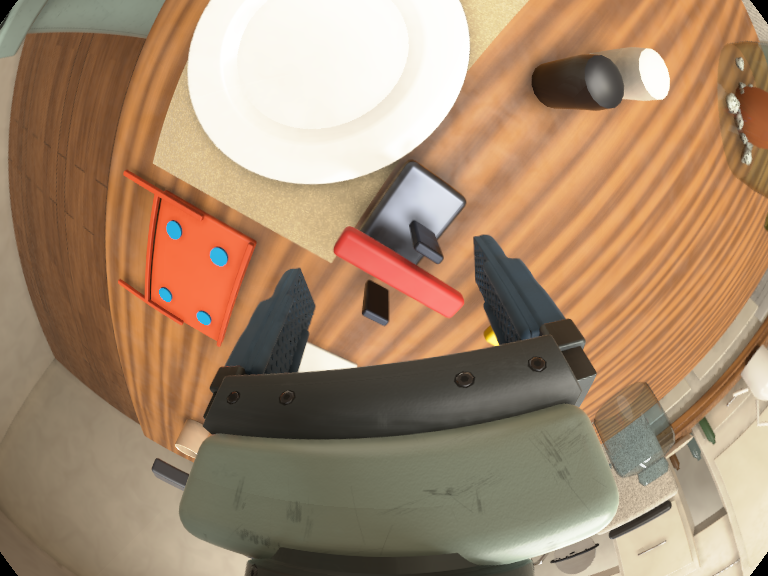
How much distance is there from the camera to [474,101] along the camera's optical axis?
0.239 meters

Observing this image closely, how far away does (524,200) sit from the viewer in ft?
0.976

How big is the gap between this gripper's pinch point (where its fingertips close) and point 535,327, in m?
0.089

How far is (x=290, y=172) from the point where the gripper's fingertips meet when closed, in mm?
189

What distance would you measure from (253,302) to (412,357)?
0.859 ft

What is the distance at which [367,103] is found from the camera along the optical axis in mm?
240

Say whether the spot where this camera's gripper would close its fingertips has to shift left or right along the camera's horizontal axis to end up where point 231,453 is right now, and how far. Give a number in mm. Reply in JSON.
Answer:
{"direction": "left", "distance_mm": 38}

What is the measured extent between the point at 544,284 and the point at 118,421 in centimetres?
505.7

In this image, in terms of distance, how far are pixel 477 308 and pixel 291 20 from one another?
431 mm

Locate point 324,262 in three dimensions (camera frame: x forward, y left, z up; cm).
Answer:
(34.8, 7.5, 3.2)

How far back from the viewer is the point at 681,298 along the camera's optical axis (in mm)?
377

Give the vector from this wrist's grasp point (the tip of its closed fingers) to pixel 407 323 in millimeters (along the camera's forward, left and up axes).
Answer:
(249, -31, -59)

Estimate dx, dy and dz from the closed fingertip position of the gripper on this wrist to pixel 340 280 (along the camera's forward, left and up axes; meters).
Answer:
(0.209, 0.059, 0.002)

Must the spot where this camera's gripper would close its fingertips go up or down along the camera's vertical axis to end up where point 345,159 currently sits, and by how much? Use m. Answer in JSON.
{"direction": "up", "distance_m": 0.122}

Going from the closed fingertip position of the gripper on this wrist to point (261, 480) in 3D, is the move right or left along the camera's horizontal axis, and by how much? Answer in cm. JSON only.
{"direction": "left", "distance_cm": 2.8}

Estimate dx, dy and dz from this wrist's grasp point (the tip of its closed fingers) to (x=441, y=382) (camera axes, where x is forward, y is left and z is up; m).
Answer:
(-0.094, -0.010, -0.029)

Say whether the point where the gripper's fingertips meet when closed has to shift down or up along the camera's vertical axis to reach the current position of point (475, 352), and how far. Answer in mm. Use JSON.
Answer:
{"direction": "down", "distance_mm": 24}

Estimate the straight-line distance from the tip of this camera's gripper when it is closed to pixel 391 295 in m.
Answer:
0.223

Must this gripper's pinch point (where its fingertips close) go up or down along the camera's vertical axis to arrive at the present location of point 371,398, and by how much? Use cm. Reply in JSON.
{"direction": "down", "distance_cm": 3.3}

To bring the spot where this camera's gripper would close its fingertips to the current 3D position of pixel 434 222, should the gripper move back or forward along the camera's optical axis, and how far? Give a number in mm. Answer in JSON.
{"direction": "forward", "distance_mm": 135}
